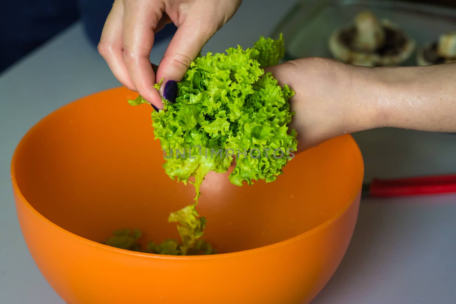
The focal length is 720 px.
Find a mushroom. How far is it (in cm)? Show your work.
Position in the image: (370, 42)
Edges: (329, 39), (414, 45)
Size in pixels = sqrt((414 - 329)^2 + (45 - 39)^2) = 85 px
Actual size ≈ 8.0 cm
Depth = focal length * actual size / size in pixels = 720 * 8.0 / 85 = 67.8 cm
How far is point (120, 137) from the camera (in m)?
0.49
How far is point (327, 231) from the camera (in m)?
0.36
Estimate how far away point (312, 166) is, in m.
0.46
